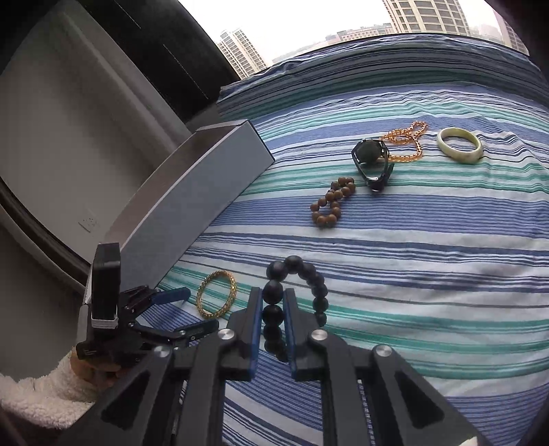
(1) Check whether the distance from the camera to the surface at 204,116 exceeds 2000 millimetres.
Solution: No.
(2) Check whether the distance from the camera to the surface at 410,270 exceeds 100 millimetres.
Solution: Yes.
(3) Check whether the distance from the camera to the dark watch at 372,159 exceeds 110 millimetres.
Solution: Yes.
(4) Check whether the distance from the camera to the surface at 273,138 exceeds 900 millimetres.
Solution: No.
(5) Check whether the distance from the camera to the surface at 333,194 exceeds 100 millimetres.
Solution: Yes.
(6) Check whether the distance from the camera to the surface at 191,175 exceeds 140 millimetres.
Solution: Yes.
